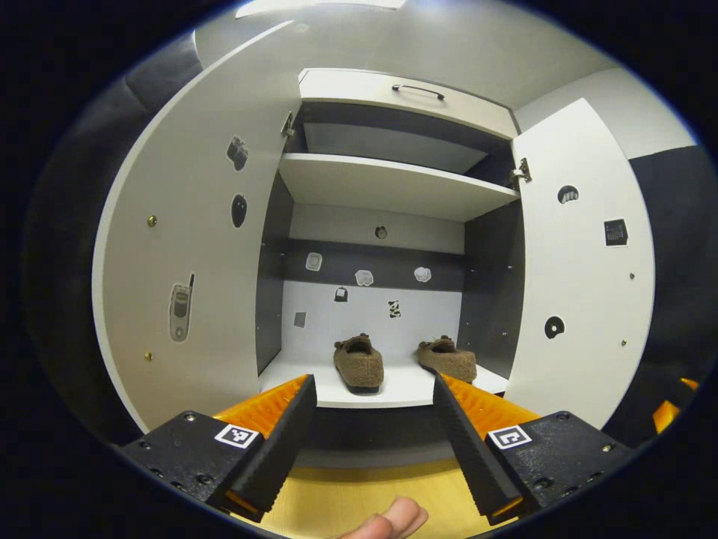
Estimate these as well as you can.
What's the z-distance of point (x=191, y=309) from the camera?
A) 95 mm B) 161 mm
-> B) 161 mm
What's the z-distance of point (x=290, y=343) from the camera?
A) 134 mm B) 1221 mm C) 280 mm D) 584 mm
-> D) 584 mm
What's the z-distance of point (x=388, y=287) from the camera?
A) 298 mm B) 611 mm
-> B) 611 mm
What's the z-distance of point (x=455, y=241) from the camera?
A) 360 mm B) 205 mm C) 1112 mm D) 632 mm
-> D) 632 mm
What's the z-distance of point (x=375, y=220) from the camera?
A) 616 mm B) 344 mm
-> A) 616 mm
What's the z-distance of point (x=186, y=302) from the camera?
A) 319 mm B) 154 mm C) 36 mm D) 75 mm
-> B) 154 mm
